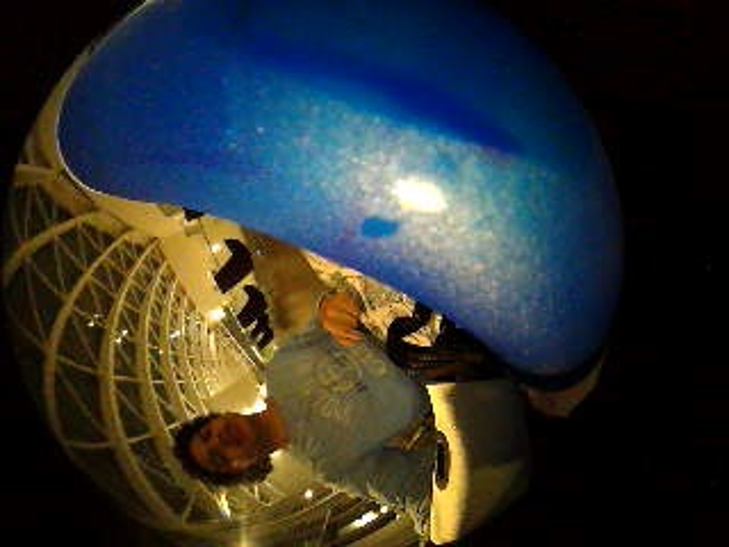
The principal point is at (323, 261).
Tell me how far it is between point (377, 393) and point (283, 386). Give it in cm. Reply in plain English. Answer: I'd say 24.8 cm.
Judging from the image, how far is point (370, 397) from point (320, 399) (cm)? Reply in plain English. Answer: Looks like 12.5 cm.
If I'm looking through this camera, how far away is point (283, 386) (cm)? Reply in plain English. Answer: Looks like 41.5 cm.
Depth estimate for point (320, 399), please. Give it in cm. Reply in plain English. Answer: The depth is 37.2 cm.
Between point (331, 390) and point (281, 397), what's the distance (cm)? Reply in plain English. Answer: Around 13.9 cm.
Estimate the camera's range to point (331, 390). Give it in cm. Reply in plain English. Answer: I'd say 38.4 cm.
